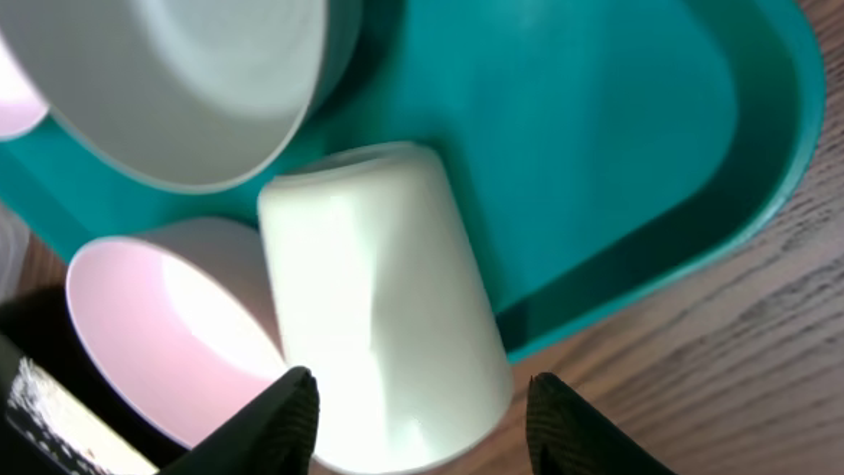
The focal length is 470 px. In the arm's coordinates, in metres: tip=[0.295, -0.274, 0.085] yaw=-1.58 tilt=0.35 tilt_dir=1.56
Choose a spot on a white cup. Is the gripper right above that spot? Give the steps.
White cup: at (383, 306)
Where the gripper would land: (485, 261)
Offset right in the picture: about -0.021 m
Offset up in the picture: about -0.004 m
Picture right, in the arm's axes = (cos(yaw), sin(yaw)) = (cos(-1.58), sin(-1.58)) = (-0.009, -1.000)
Picture up, in the arm's axes = (-sin(yaw), cos(yaw)) = (1.000, -0.009)
Move = offset right * picture right + offset up * picture up = -0.021 * (-0.009, -1.000) + (-0.004) * (1.000, -0.009) = (-0.004, 0.021) m
Goal = tip + move = (0.295, -0.274) + (-0.004, 0.021) = (0.291, -0.253) m
Distance to move = sqrt((-0.004)^2 + 0.021^2) = 0.021 m
Lined up (within 0.02 m)? 0.021 >= 0.02, so no
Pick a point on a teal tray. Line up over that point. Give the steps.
Teal tray: at (610, 97)
Where the gripper would land: (485, 261)
Offset right in the picture: about 0.028 m
Offset up in the picture: about 0.046 m
Picture right, in the arm's axes = (cos(yaw), sin(yaw)) = (cos(-1.58), sin(-1.58)) = (-0.009, -1.000)
Picture up, in the arm's axes = (-sin(yaw), cos(yaw)) = (1.000, -0.009)
Move = offset right * picture right + offset up * picture up = 0.028 * (-0.009, -1.000) + 0.046 * (1.000, -0.009) = (0.046, -0.028) m
Goal = tip + move = (0.295, -0.274) + (0.046, -0.028) = (0.341, -0.302) m
Distance to move = sqrt(0.046^2 + (-0.028)^2) = 0.054 m
Lined up already (within 0.02 m)? 0.054 >= 0.02, so no
